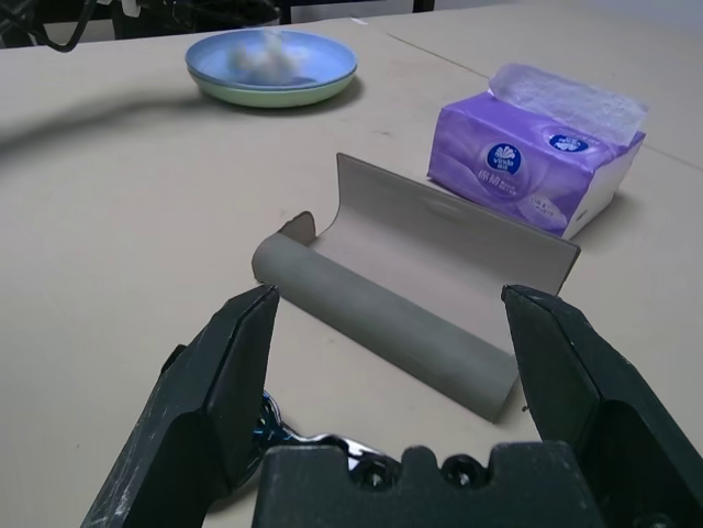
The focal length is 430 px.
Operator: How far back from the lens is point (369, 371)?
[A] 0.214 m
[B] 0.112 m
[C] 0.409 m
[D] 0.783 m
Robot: A
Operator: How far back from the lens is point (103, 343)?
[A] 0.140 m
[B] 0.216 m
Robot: B
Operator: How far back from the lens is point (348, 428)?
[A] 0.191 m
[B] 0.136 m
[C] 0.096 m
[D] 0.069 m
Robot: A
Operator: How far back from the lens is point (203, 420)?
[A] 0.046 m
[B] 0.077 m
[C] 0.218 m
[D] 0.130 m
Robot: B
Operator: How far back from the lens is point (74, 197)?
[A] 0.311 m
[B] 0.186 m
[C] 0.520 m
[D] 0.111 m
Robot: A
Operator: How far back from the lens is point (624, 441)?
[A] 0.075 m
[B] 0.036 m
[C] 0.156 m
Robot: A
